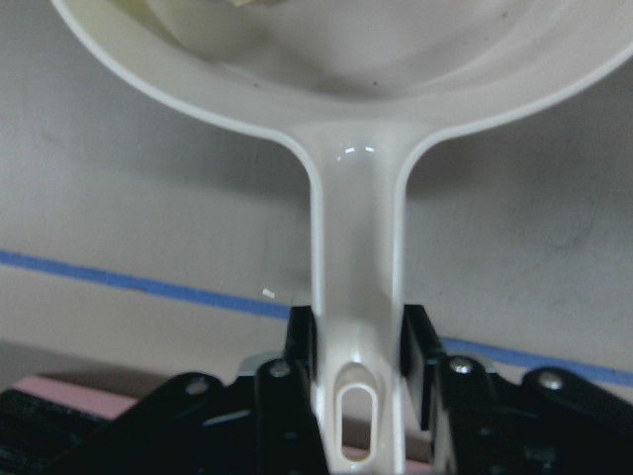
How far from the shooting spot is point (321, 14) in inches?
7.30

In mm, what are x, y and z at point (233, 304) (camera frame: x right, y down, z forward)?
(-51, 38, 259)

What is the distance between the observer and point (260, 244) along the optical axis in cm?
25.0

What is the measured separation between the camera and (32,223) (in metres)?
0.26

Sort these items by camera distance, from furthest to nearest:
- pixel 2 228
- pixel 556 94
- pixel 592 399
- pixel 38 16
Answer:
pixel 2 228 > pixel 38 16 > pixel 556 94 > pixel 592 399

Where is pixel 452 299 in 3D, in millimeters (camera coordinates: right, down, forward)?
(69, 34, 250)

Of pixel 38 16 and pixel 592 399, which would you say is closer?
pixel 592 399

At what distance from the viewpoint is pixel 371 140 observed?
0.519 feet

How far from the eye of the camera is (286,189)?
0.24 metres

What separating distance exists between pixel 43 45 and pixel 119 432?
0.22 meters

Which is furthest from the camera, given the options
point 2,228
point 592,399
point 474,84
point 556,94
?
point 2,228

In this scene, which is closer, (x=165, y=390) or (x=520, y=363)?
(x=165, y=390)

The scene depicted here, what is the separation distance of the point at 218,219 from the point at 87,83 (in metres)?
0.09

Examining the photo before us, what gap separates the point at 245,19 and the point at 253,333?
16.2 cm

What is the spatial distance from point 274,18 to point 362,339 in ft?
0.43

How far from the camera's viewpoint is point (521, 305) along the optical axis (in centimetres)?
24.8

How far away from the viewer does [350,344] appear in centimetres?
16.0

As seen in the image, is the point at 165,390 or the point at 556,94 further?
the point at 556,94

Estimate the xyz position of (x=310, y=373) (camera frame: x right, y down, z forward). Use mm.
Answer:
(-4, 36, 123)

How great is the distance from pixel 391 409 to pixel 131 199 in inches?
6.87

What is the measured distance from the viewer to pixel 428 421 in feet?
0.40

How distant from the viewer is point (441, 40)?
0.19m

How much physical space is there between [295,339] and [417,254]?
0.13 m
